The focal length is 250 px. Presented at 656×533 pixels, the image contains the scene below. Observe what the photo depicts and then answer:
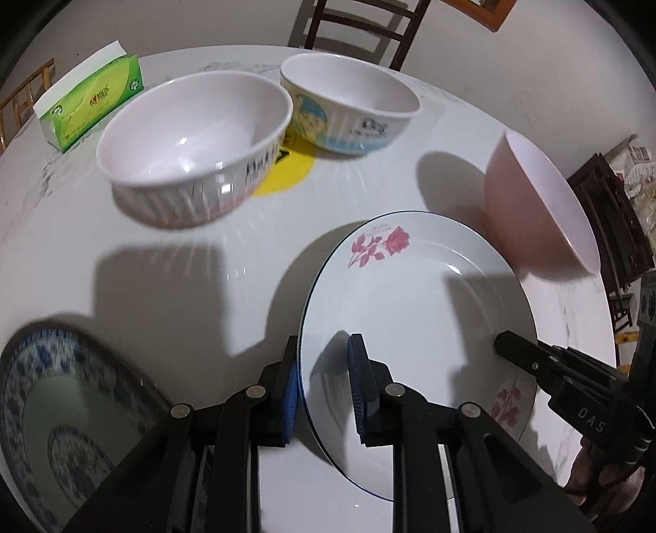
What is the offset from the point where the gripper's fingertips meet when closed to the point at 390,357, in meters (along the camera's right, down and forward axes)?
(0.035, 0.009, 0.001)

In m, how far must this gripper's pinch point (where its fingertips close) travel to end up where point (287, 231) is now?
0.073

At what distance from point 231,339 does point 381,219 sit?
0.106 m

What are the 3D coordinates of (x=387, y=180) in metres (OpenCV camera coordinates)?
(0.051, -0.082, 0.194)

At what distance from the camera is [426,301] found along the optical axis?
0.500ft

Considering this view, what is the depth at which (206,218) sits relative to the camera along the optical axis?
0.122 meters

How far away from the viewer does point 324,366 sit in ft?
0.362

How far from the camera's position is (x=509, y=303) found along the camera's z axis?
151 mm

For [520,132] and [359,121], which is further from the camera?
[520,132]

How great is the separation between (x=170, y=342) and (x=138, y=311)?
2.8 centimetres

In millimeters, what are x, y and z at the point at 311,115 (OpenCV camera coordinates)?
(-10, -108, 142)

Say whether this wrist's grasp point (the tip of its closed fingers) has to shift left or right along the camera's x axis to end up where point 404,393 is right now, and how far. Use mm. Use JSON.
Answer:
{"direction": "right", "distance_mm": 26}

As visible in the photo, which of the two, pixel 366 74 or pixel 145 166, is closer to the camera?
pixel 145 166

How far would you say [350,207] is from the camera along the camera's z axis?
0.567 ft

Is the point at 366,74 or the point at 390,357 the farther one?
the point at 366,74

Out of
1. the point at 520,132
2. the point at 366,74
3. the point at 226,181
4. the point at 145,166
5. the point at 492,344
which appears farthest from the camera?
the point at 520,132

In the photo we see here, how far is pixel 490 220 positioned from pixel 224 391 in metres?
0.223

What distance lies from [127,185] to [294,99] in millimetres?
118

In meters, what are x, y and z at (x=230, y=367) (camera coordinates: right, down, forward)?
(-0.049, 0.046, 0.117)

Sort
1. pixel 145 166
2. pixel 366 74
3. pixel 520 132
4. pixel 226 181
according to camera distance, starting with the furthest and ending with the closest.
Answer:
1. pixel 520 132
2. pixel 366 74
3. pixel 145 166
4. pixel 226 181

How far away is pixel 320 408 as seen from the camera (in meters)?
0.096

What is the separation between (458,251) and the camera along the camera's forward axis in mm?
161

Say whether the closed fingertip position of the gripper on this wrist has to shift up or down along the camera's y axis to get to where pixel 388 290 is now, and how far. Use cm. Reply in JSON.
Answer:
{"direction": "up", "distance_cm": 2.8}

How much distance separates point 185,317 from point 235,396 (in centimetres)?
6.8

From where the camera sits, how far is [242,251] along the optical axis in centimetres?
14.2

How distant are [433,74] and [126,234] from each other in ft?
3.911

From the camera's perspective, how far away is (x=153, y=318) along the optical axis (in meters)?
0.115
